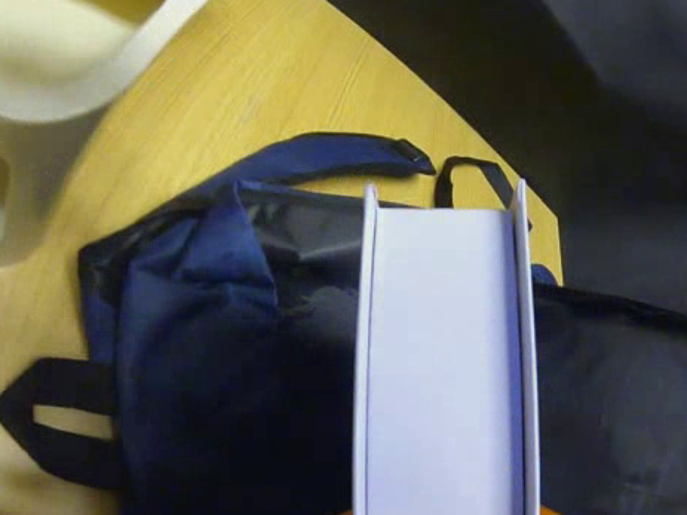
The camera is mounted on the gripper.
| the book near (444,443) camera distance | 9.2 centimetres |
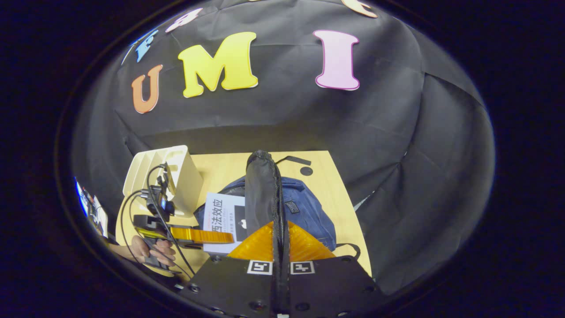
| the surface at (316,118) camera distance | 56.9 centimetres |
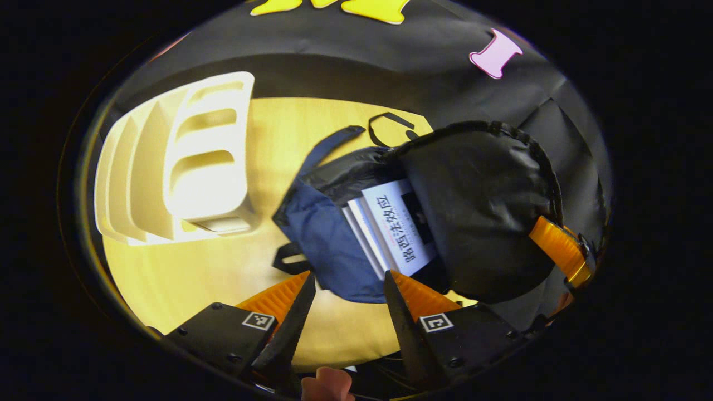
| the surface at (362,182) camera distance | 30.8 centimetres |
